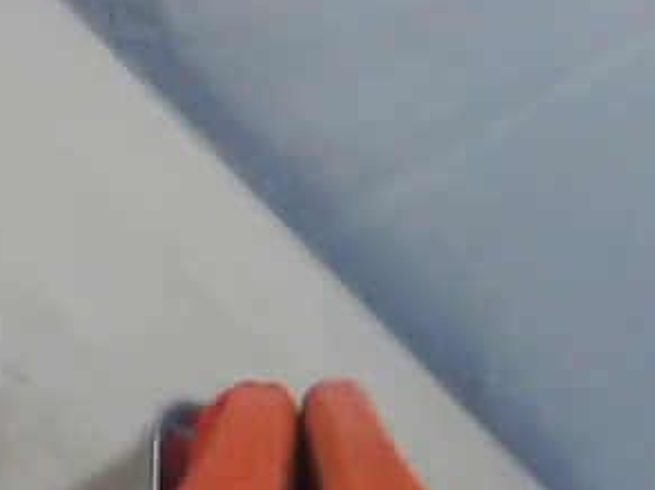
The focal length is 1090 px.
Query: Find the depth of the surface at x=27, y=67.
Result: 58.8 centimeters.
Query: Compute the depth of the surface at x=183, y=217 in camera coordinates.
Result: 66.4 centimeters.
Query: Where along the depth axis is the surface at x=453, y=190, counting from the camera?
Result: 85.5 centimeters.
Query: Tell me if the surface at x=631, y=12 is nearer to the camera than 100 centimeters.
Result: Yep.
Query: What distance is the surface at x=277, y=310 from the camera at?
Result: 71.3 centimeters.
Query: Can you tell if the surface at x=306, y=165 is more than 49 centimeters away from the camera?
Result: Yep.
